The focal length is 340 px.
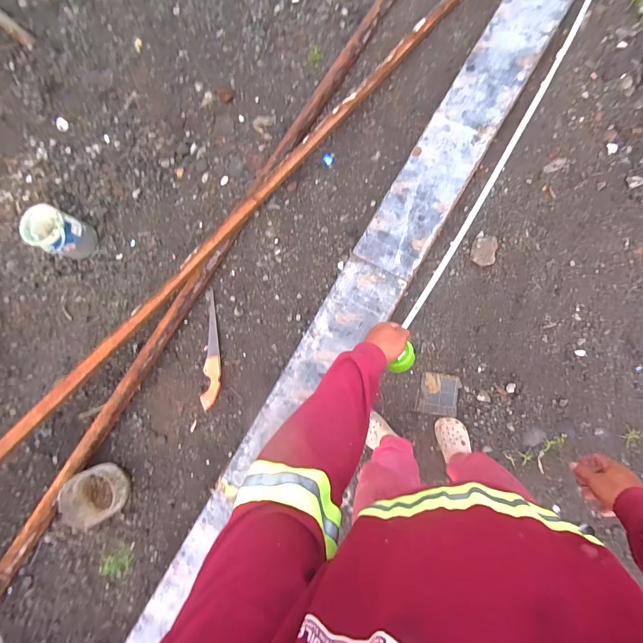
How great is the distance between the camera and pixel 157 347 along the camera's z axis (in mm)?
1462

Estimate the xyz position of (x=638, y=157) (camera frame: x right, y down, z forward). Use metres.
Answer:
(1.175, -0.606, 1.187)

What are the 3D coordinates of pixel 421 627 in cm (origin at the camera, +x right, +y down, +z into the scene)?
(6.2, 18.8, 20.5)

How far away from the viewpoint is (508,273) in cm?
126.2

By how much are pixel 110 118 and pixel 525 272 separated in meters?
1.923

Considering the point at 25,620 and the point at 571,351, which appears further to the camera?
the point at 25,620

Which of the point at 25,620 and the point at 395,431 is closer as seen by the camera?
the point at 395,431

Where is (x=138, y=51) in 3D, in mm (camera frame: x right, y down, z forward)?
(-834, -1238, 1604)

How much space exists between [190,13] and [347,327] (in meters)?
1.609

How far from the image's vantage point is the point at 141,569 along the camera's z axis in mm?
1390

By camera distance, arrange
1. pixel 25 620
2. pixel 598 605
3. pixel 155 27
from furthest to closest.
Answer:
pixel 155 27, pixel 25 620, pixel 598 605

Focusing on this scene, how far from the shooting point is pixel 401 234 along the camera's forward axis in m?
1.297

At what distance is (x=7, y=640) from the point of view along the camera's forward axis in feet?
4.522

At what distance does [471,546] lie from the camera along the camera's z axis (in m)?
0.271

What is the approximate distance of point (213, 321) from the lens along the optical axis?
1.474 metres

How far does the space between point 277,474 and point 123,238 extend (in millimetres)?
1598

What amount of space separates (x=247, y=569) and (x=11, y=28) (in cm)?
251.8

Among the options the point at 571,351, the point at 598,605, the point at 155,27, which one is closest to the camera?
the point at 598,605

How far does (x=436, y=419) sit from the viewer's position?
48.53 inches

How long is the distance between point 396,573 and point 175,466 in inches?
55.52

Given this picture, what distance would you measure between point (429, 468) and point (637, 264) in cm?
104.7

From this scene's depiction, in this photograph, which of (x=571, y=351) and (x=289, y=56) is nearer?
(x=571, y=351)

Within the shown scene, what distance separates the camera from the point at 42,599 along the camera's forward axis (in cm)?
141.1
